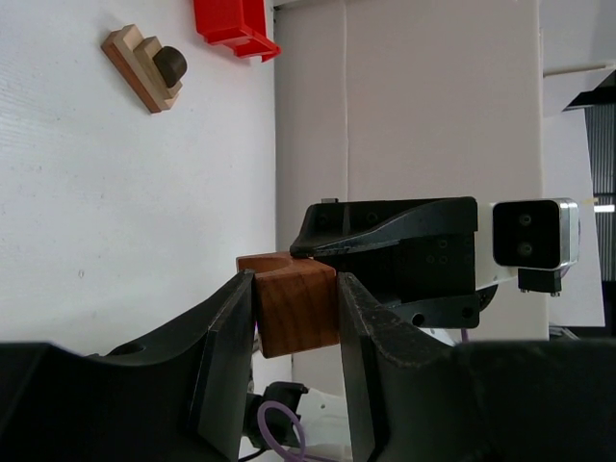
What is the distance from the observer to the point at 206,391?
0.254 feet

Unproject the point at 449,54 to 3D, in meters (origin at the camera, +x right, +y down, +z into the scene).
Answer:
(0.277, -0.362, 0.743)

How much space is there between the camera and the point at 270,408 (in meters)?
0.53

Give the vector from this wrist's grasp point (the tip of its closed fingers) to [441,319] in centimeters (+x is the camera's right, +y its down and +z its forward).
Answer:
(8.2, 3.2, 7.0)

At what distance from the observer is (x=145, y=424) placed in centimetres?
5.7

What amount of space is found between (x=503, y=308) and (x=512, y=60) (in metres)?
0.48

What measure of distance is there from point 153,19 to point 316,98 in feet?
1.41

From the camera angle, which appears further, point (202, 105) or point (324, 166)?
point (324, 166)

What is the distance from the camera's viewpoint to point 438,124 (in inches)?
29.72

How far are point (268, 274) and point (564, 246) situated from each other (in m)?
0.18

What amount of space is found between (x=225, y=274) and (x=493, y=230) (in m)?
0.46

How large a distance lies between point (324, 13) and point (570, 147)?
1433mm

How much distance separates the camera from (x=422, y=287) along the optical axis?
0.770ft

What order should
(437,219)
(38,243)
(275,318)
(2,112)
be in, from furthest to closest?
(38,243)
(2,112)
(437,219)
(275,318)

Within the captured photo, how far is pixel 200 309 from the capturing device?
0.10 metres

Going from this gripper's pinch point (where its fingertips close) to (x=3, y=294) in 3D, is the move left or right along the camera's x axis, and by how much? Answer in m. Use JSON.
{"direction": "left", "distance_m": 0.241}

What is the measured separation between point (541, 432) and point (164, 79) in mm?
465

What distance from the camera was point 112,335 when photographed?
401 mm

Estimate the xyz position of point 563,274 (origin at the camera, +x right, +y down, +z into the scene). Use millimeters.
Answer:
(153, 23, 225)

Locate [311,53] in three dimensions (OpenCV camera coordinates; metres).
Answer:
(0.001, -0.406, 0.831)

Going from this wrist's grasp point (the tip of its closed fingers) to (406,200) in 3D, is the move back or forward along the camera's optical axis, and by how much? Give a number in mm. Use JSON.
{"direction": "forward", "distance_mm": 76}

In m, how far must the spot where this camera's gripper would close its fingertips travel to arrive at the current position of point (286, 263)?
0.01

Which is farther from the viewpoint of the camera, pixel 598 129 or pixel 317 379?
pixel 598 129

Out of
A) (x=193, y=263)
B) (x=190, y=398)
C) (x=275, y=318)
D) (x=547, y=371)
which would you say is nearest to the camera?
(x=547, y=371)

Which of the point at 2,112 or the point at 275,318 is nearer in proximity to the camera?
the point at 275,318

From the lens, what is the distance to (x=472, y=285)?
0.756 ft

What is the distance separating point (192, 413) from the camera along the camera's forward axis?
6.9cm
